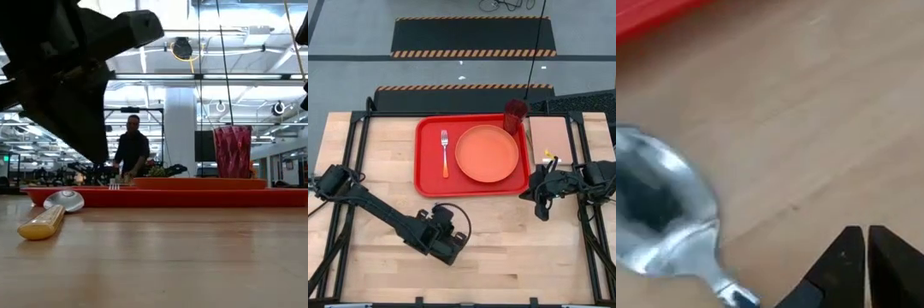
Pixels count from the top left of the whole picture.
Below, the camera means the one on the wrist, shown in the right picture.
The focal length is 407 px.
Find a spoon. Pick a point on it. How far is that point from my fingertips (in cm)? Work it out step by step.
Where the fingertips would meet: pixel (860, 247), depth ≈ 11.0 cm
Spoon: pixel (640, 198), depth ≈ 14.4 cm
Forward = object depth − fingertip depth = 14.4 − 11.0 = 3.4 cm
Right of the fingertips ≈ -7.5 cm
Down from the fingertips ≈ -1.1 cm
Total distance = √(forward² + right² + down²) = √(3.4² + (-7.5)² + (-1.1)²) = 8.3 cm
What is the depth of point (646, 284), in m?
0.150
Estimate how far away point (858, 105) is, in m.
0.176
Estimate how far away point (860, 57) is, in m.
0.181
